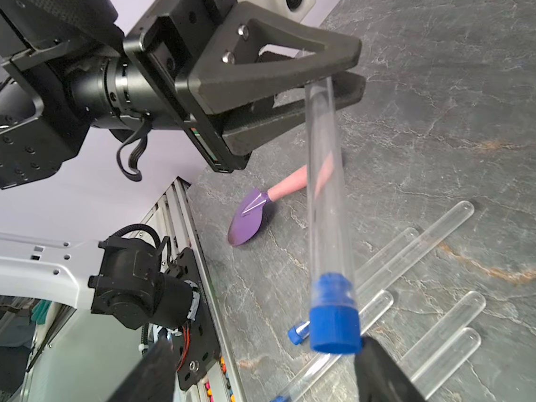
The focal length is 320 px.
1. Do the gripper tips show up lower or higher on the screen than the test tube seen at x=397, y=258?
In the frame, the gripper tips appear lower than the test tube seen at x=397, y=258.
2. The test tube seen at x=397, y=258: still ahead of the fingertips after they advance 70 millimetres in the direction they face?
Yes
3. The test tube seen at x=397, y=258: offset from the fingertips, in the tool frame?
It's 124 millimetres right, 106 millimetres down and 172 millimetres forward.
